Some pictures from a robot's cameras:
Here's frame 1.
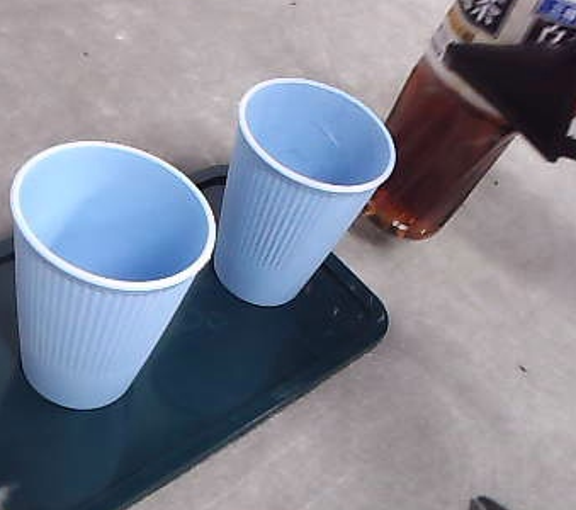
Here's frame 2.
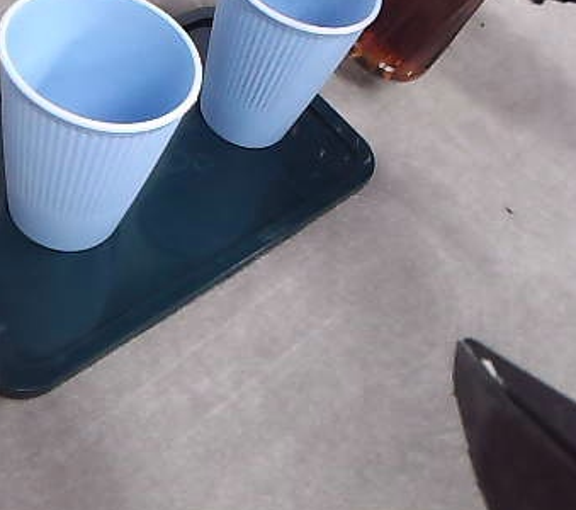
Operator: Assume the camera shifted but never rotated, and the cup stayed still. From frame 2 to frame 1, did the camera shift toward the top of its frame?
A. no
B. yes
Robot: B
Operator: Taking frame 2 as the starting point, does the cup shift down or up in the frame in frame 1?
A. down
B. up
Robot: A
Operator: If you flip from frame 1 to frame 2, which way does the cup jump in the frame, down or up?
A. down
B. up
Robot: B
